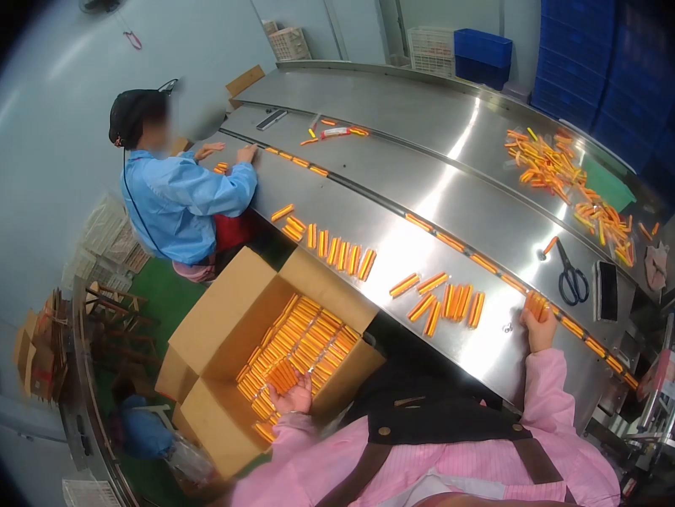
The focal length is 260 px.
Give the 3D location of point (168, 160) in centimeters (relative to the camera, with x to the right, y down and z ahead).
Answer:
(-52.4, -29.3, 64.0)

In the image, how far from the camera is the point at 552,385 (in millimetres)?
313

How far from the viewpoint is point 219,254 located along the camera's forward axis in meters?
1.003

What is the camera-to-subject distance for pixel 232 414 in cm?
60.2

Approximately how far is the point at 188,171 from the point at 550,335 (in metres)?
1.054

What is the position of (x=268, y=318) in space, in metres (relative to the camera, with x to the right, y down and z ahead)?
(-0.237, 0.218, 0.841)

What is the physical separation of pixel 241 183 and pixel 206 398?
680 millimetres

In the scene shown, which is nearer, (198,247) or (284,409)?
(284,409)

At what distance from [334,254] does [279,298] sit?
0.290 meters

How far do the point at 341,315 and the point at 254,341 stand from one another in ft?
1.252

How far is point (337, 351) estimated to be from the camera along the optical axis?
2.460 feet

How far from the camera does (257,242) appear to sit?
42.94 inches

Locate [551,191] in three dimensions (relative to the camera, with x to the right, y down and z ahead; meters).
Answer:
(0.621, -0.196, 0.552)

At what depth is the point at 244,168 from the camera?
0.897 m

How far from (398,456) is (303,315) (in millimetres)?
647

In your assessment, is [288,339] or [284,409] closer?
[284,409]

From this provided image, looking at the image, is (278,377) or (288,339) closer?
(278,377)

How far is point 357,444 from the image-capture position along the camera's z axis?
0.830ft

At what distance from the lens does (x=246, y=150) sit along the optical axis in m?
0.984

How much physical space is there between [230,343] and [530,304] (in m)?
0.819

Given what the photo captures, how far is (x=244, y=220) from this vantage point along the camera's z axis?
1.047m
